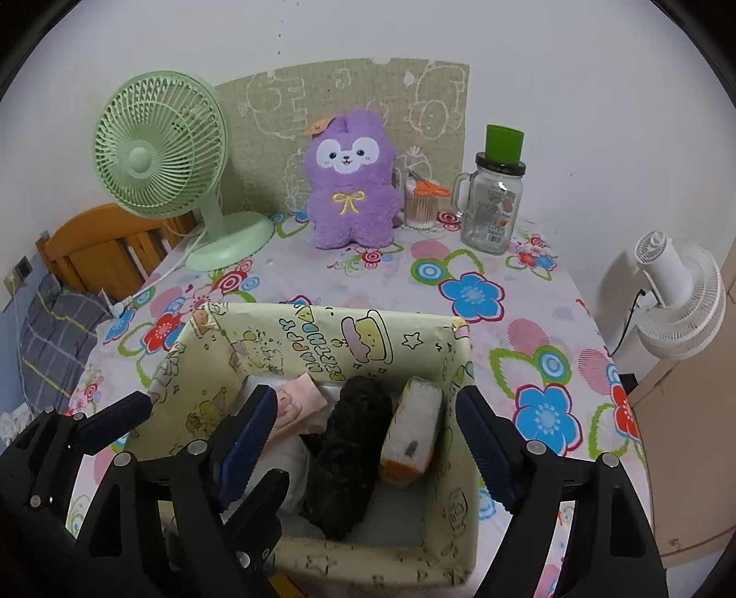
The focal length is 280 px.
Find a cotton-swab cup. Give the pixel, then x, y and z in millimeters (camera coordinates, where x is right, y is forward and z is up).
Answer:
[421,205], at (87, 412, 171)

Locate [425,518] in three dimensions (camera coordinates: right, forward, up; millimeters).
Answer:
(41, 157, -141)

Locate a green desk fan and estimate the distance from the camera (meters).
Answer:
(166, 152), 0.227 meters

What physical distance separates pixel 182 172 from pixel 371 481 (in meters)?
0.372

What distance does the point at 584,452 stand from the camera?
0.179m

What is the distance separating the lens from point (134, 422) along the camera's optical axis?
0.109 meters

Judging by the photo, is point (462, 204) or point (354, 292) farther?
point (462, 204)

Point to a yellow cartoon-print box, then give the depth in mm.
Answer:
[313,341], 198 mm

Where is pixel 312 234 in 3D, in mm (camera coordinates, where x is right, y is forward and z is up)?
(-88, 447, 132)

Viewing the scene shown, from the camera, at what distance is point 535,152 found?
1.234 ft

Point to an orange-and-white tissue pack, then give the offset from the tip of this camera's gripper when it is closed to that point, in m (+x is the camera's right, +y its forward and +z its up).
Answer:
(412,430), offset (0.024, 0.012, -0.025)

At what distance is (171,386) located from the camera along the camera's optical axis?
154 millimetres

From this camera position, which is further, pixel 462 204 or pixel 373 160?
pixel 462 204

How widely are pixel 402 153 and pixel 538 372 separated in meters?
0.393

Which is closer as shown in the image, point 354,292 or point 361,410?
point 361,410

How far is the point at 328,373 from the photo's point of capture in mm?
219

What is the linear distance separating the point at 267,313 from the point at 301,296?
155 mm

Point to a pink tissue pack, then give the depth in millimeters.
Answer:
(299, 398), 200 millimeters

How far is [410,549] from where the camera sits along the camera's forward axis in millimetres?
138

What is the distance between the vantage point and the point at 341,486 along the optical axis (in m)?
0.154

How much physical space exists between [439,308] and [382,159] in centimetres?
22.6

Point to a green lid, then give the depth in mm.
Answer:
(503, 145), 281 mm

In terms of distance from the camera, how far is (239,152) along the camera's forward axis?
0.428 meters
